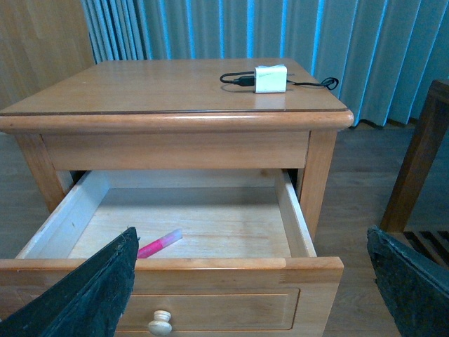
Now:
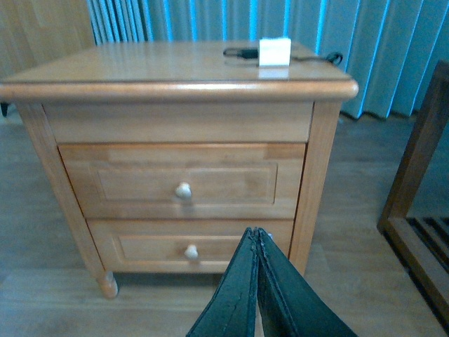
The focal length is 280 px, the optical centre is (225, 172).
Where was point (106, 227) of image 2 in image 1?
hidden
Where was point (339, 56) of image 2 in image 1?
[335, 80]
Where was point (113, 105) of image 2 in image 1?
[111, 134]
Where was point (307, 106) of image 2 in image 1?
[304, 133]
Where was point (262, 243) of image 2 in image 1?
on the gripper
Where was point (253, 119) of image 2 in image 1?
[250, 147]
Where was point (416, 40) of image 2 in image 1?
[412, 49]
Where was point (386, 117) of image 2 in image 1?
[383, 126]
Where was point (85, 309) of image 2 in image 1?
hidden
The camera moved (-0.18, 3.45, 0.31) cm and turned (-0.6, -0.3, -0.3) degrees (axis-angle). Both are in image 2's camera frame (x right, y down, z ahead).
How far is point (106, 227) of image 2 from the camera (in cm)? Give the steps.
Match in image 1: hidden, so can't triangulate
Depth by eye ≈ 50.4 cm
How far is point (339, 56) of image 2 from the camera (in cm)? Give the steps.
Match in image 1: (335, 80)
Lens distortion: small
Without the rotation = (335, 80) rotated by (0.6, 0.3, 0.3) degrees = (338, 77)
Shift in y = 77 - 56 = 21 px
Pixels from centre = 77 - 172 = -95 px
Depth = (focal length × move down - pixels from centre × move ahead) / shift = (280 × 3.45 - (-95) × 0.31) / 21 = (966 - (-29.45)) / 21 = 995.45 / 21 = 47.4 cm
